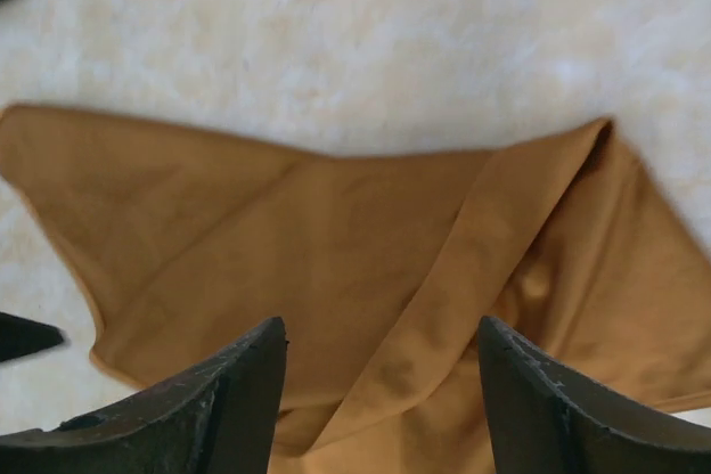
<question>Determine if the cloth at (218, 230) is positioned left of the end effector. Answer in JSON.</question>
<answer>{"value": true}</answer>
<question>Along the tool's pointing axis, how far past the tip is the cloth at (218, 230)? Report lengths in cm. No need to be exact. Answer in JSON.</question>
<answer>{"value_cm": 16}</answer>
